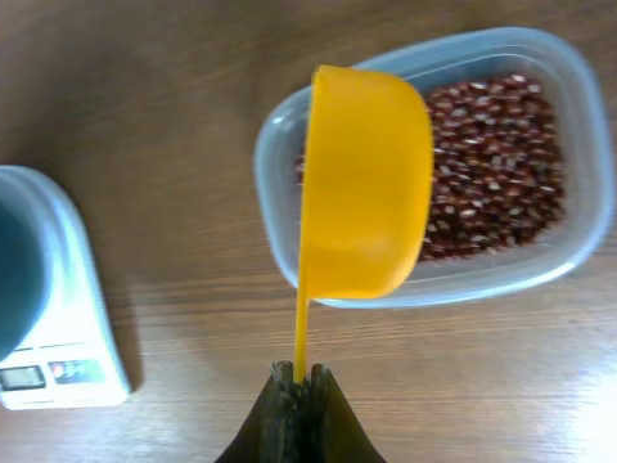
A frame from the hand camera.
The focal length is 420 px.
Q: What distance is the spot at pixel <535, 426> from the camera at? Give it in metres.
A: 0.264m
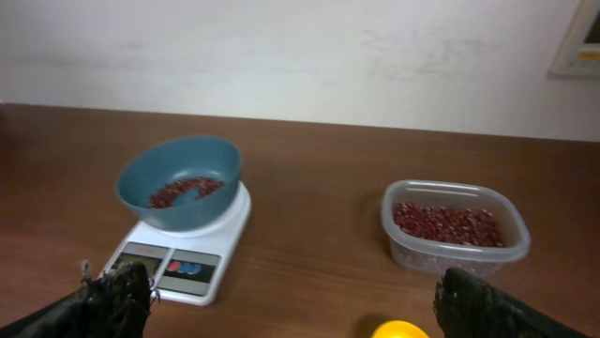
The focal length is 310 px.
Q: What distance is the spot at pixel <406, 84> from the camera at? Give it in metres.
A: 0.633m
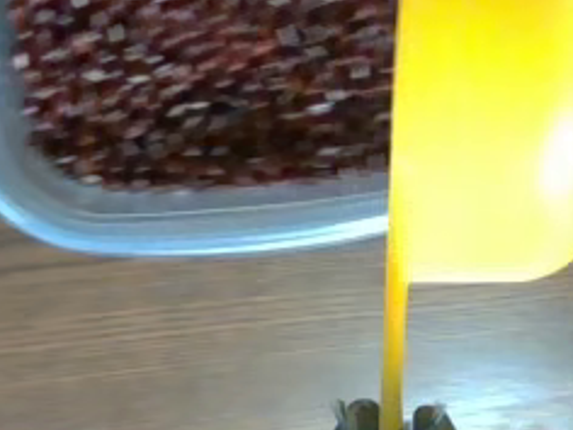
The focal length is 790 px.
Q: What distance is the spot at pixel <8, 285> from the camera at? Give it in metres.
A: 0.295m
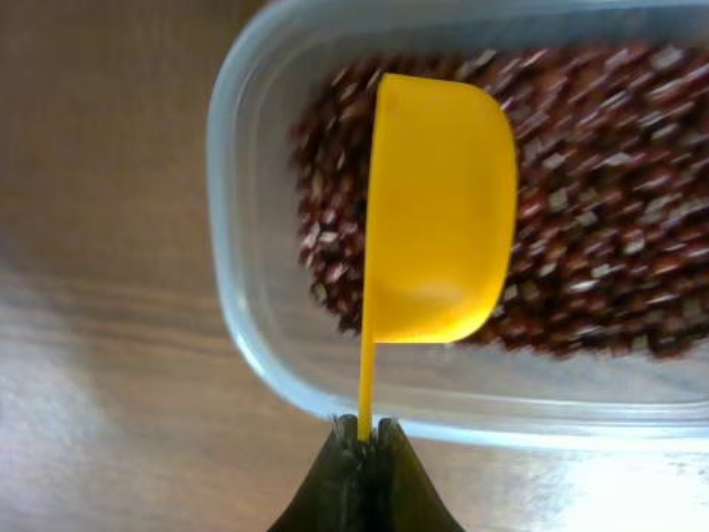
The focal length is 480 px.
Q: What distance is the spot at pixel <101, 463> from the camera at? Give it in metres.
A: 0.259m
